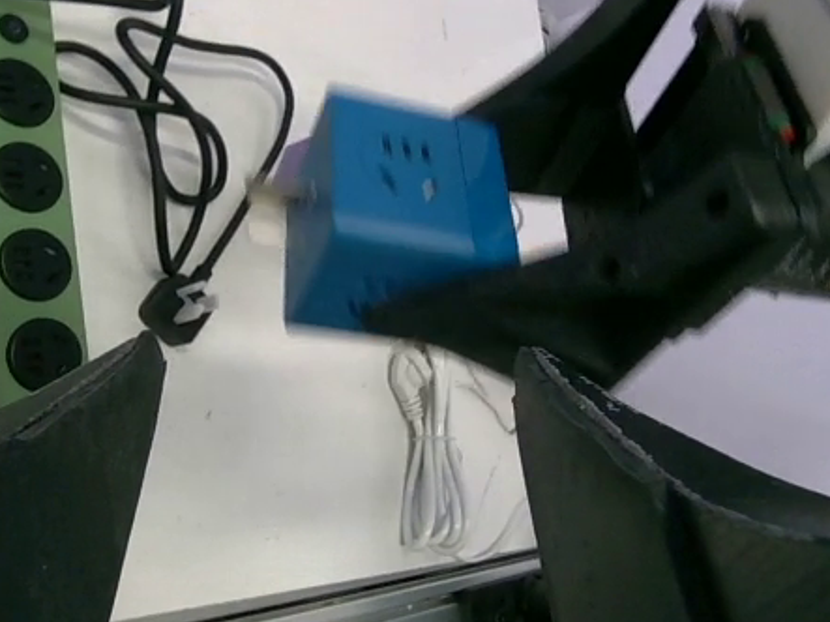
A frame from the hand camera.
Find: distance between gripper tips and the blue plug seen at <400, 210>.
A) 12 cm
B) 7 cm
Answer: B
